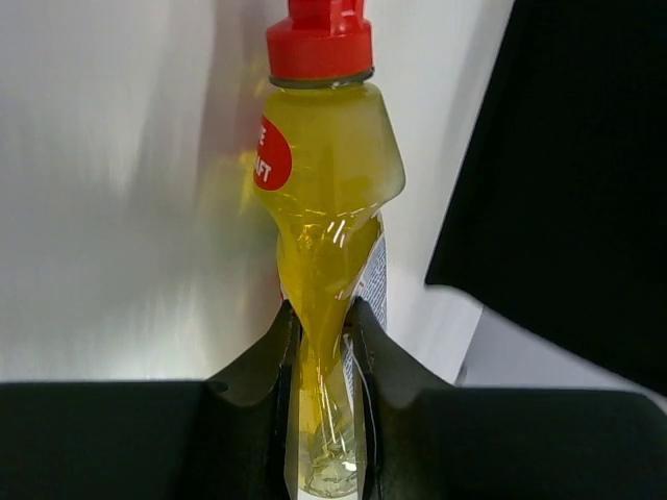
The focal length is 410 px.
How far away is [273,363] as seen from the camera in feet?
0.279

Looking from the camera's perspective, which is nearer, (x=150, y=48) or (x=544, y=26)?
(x=150, y=48)

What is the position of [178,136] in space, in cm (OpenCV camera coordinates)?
(-4.6, -3.5, 12.0)

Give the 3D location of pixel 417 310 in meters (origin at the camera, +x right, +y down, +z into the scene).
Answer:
(0.078, 0.054, 0.385)

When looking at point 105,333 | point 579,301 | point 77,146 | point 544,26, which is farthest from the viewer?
point 579,301

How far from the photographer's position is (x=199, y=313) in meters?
0.155

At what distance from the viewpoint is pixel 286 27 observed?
10.2 centimetres

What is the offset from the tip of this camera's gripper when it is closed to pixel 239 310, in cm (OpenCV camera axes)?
(-3.9, 0.5, 2.4)

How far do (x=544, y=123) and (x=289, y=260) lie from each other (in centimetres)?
26.0

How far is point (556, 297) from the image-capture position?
327 mm

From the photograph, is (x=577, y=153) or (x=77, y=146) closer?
(x=77, y=146)

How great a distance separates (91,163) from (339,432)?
115 mm

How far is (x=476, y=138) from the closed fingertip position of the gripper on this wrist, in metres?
0.234

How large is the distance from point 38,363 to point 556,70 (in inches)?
13.24

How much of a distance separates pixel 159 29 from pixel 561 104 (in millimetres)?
281

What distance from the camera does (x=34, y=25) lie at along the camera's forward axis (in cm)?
8.4

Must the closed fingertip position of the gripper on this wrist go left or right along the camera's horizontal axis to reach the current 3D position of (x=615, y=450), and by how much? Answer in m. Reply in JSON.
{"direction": "right", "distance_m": 0.023}

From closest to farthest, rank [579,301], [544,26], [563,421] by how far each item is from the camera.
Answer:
1. [563,421]
2. [544,26]
3. [579,301]

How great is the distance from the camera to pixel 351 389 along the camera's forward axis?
13.6 centimetres

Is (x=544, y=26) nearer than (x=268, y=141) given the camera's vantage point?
No

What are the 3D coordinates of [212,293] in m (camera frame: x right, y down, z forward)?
(-0.047, 0.015, 0.156)

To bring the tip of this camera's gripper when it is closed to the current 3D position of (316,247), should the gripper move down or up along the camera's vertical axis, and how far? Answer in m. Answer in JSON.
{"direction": "up", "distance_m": 0.021}

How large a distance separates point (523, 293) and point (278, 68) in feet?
0.992

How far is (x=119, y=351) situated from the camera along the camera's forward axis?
0.132 meters

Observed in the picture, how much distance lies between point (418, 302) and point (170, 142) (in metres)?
0.296

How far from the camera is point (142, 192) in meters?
0.117

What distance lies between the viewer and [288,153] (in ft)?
0.364
